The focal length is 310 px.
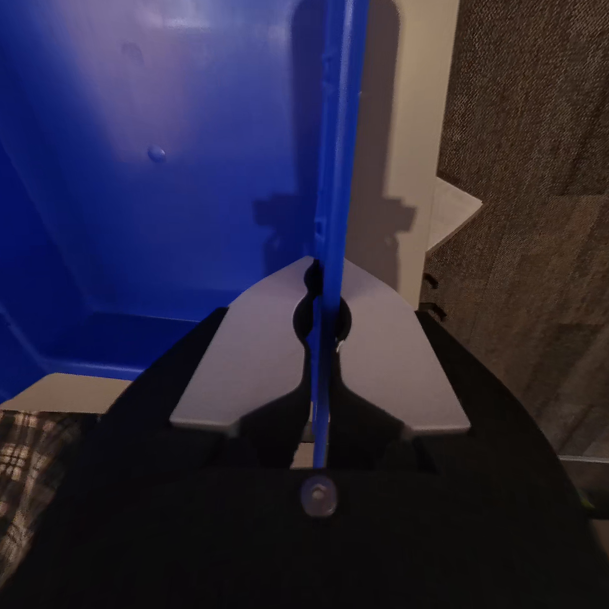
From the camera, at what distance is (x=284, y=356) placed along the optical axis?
80mm

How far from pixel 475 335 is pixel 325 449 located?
1232mm

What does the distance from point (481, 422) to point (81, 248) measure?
0.843ft

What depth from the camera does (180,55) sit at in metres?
0.142

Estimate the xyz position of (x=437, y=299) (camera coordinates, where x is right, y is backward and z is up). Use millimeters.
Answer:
(499, -1106, 25)

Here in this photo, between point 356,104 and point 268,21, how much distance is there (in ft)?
0.329

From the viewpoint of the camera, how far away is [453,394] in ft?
0.229

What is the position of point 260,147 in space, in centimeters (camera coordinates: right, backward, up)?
(-2.3, -16.2, 8.6)

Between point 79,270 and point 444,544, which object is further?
point 79,270

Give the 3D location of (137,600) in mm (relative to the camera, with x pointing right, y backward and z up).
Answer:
(-21, -43, -37)

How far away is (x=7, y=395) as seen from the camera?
210 millimetres

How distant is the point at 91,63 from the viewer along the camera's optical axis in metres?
0.150

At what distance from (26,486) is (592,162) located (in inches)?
53.30

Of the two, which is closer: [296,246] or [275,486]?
[275,486]

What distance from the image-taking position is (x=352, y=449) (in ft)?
0.750

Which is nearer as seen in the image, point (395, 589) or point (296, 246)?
point (395, 589)

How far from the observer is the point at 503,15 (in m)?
0.600

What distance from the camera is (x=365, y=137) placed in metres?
0.153

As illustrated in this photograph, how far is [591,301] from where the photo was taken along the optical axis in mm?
1016

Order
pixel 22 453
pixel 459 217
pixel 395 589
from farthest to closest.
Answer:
pixel 459 217 → pixel 22 453 → pixel 395 589

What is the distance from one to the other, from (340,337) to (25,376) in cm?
22.8

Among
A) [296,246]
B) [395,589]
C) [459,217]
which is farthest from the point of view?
[459,217]

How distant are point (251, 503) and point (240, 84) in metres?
0.170
